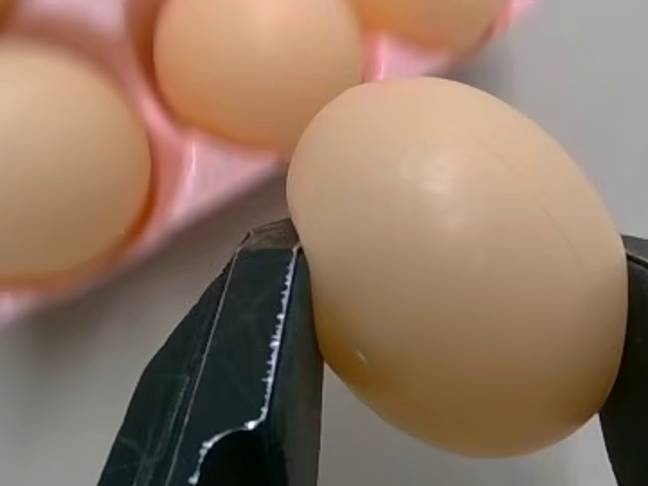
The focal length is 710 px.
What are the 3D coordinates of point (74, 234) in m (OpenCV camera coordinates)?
(-0.038, -0.001, 0.114)

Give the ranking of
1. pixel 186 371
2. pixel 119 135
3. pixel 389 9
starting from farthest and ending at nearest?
1. pixel 389 9
2. pixel 119 135
3. pixel 186 371

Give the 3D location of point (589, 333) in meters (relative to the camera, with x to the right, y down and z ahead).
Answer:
(0.029, 0.010, 0.076)

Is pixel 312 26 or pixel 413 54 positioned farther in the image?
pixel 413 54

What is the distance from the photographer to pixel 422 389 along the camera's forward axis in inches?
3.11

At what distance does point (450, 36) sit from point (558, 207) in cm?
8.4

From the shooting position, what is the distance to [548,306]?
7.5 centimetres

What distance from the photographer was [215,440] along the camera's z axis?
0.06 m

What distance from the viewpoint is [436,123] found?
0.08m

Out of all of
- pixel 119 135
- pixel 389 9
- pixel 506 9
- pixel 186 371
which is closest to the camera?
pixel 186 371

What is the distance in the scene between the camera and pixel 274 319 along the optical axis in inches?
2.80

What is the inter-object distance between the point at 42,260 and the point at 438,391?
0.07 metres

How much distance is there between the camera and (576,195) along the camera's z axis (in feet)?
0.27

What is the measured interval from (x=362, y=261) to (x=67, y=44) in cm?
8.0

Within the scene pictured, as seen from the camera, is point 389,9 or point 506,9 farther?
point 506,9

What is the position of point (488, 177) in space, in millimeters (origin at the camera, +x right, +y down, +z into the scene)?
(18, -7, 78)

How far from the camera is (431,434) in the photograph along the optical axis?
83mm

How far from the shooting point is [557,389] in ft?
0.25

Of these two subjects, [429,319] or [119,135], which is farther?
[119,135]

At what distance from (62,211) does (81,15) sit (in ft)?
0.14

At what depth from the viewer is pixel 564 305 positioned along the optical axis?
75 millimetres

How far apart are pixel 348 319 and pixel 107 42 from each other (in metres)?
0.08

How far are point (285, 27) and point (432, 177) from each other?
2.33 inches
